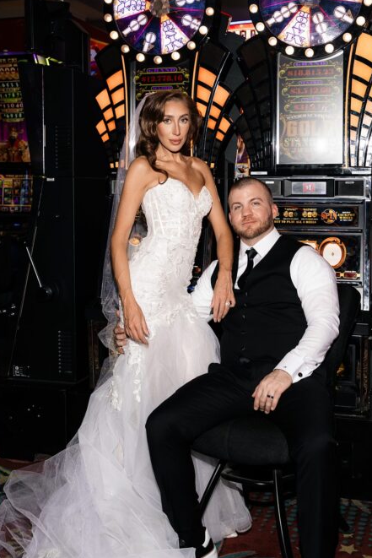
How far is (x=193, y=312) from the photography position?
2.52 m

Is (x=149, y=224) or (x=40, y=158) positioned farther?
(x=40, y=158)

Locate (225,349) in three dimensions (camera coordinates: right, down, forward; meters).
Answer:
(0.13, 0.24, 2.43)

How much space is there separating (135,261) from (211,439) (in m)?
0.70

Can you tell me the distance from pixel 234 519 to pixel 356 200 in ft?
4.31

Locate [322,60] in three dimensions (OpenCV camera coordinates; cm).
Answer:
(58, -92, 297)

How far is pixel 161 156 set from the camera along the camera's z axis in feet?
8.19

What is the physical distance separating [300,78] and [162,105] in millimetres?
892

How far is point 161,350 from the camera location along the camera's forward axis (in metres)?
2.45

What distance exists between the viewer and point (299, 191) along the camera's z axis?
2989 mm

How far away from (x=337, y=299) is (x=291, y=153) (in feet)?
3.29

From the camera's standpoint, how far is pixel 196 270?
3.19 metres

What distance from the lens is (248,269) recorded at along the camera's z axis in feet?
7.82

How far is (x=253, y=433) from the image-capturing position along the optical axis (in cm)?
211

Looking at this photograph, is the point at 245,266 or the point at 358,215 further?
the point at 358,215

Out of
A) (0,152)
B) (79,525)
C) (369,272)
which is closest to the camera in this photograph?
(79,525)

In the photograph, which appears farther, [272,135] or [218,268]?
[272,135]

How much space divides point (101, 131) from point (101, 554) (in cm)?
182

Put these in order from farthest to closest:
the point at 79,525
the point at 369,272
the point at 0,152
the point at 0,152 → the point at 369,272 → the point at 79,525

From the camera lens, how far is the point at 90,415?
7.97 ft

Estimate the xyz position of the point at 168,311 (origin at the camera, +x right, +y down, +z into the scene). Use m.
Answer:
(-0.06, 0.11, 2.48)

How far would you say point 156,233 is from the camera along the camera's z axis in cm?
248

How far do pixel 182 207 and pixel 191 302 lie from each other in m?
0.34
